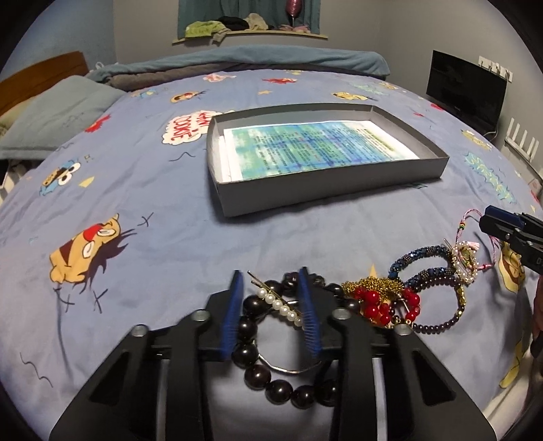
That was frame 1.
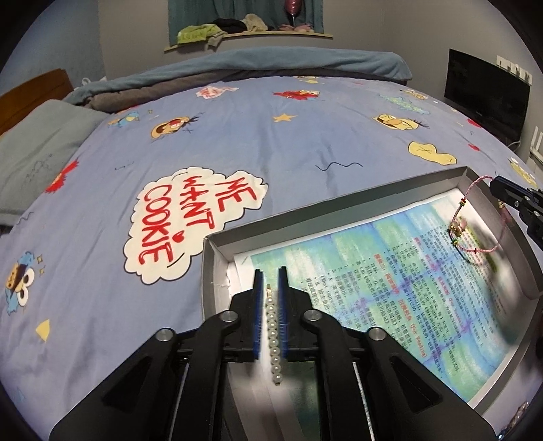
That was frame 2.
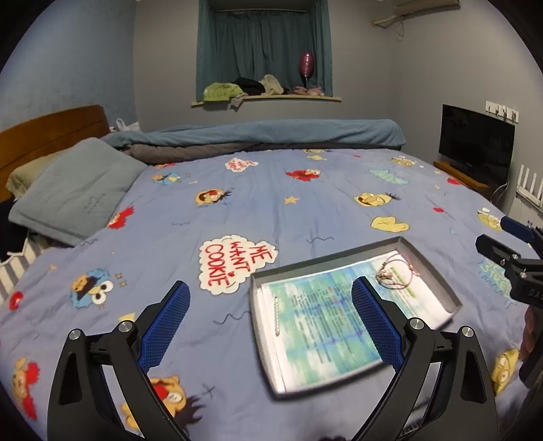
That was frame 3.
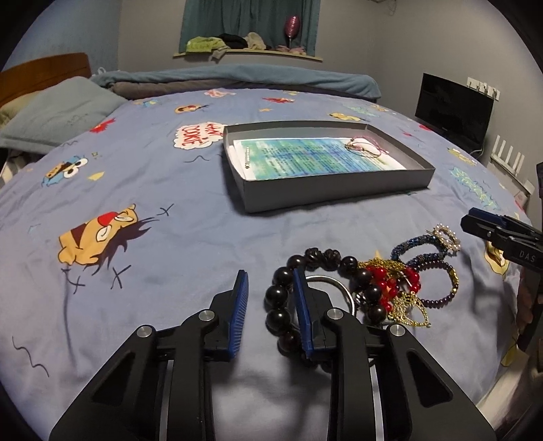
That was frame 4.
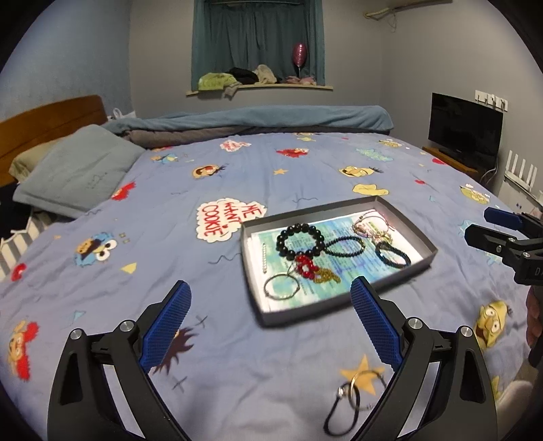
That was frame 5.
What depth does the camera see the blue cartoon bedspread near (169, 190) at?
55.9 cm
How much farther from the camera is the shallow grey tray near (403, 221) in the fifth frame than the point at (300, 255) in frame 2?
18.7 cm
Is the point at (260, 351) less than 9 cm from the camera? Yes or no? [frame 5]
no
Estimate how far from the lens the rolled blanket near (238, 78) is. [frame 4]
92.6 cm
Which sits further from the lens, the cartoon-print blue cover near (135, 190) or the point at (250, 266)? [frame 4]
the cartoon-print blue cover near (135, 190)
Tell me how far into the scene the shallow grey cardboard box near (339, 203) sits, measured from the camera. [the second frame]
14.9 cm
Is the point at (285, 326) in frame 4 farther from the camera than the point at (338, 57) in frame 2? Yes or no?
no
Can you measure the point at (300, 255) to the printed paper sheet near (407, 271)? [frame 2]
8.7 cm
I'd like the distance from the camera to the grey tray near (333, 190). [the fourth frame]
20.7 cm
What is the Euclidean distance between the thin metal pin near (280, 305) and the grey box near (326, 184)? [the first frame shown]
11.0 cm
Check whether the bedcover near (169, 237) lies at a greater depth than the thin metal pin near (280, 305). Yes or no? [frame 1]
yes
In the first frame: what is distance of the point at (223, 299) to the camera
8.9 cm
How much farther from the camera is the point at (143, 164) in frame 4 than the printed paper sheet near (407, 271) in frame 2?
12.9 cm
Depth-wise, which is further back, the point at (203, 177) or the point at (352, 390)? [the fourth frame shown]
the point at (203, 177)
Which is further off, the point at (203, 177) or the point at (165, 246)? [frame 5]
the point at (203, 177)
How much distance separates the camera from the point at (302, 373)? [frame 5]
17.7 cm
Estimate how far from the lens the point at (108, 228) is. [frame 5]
38.8 cm
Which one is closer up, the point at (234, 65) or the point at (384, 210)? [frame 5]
the point at (384, 210)
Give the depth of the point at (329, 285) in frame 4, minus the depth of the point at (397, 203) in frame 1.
-4.5 cm
